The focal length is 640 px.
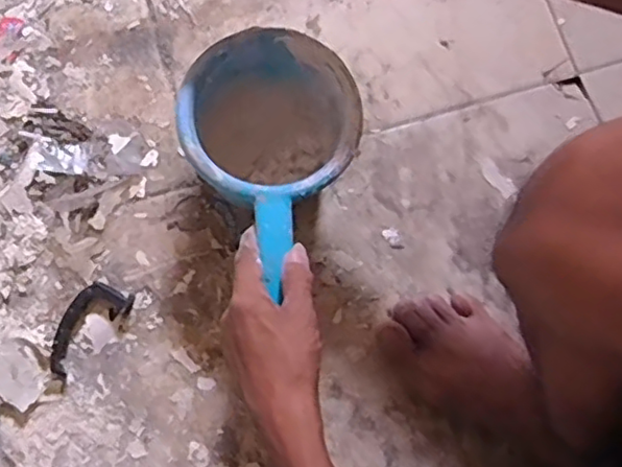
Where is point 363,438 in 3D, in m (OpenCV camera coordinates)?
(0.045, 0.181, 0.587)

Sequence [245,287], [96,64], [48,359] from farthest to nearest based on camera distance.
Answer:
[96,64], [48,359], [245,287]

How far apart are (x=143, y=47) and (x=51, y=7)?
4.10 inches

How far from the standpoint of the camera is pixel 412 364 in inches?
22.67

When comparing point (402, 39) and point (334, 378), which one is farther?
point (402, 39)

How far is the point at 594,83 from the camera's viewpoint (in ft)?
2.204

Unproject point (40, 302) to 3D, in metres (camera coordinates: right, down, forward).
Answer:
(-0.250, 0.064, 0.573)

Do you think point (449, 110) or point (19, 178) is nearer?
point (19, 178)

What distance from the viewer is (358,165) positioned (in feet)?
2.069

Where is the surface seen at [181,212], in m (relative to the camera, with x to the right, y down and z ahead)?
(-0.124, -0.020, 0.601)

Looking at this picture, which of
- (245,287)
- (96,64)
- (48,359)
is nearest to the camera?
(245,287)

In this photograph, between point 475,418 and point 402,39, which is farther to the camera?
point 402,39

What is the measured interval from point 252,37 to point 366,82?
0.170m

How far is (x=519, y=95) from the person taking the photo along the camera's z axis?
66.1 cm

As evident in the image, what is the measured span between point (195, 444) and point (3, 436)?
169 millimetres

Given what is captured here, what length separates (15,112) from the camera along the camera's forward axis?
0.595 m

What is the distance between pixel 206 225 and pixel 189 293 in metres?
0.066

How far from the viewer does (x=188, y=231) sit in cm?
60.0

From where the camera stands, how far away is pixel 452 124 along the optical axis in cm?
64.7

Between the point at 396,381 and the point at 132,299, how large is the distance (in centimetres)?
25.2

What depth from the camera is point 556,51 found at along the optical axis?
67.3cm

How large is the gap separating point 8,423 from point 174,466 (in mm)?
152

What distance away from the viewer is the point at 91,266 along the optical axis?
1.913ft
